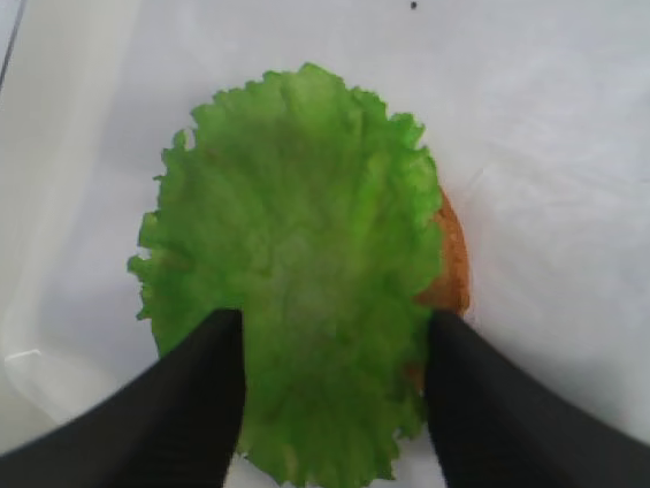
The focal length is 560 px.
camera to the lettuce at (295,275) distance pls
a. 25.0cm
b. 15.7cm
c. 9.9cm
b.
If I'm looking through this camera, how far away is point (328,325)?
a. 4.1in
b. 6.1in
b.
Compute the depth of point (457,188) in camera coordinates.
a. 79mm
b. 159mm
b.
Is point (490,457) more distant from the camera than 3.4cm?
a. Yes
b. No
a.
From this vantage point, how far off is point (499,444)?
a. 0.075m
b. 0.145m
a.
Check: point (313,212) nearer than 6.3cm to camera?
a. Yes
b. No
b.
